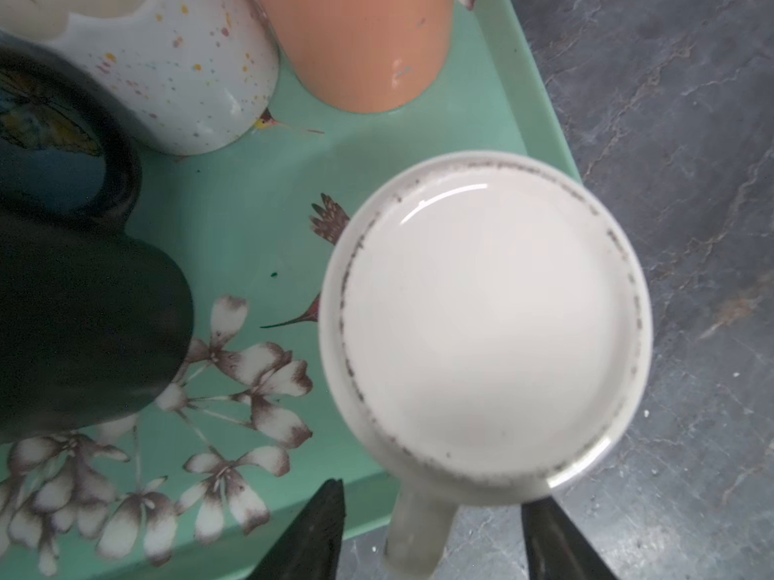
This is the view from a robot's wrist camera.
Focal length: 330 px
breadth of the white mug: 7.4 centimetres
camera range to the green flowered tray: 16.6 centimetres
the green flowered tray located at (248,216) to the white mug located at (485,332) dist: 14.3 centimetres
